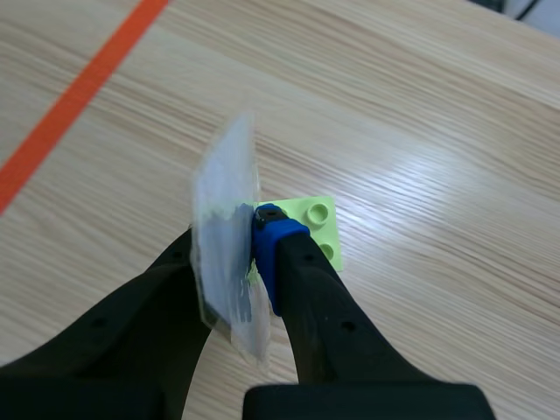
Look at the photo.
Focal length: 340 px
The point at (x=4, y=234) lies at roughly 20.3 cm from the camera.
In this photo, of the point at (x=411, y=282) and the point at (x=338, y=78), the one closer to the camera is the point at (x=411, y=282).
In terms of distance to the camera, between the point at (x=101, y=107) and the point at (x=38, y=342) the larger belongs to the point at (x=101, y=107).
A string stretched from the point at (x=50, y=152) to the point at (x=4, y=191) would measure 3.5 cm.
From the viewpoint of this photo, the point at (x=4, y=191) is 21.1 cm away.
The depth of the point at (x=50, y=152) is 22.1 cm.
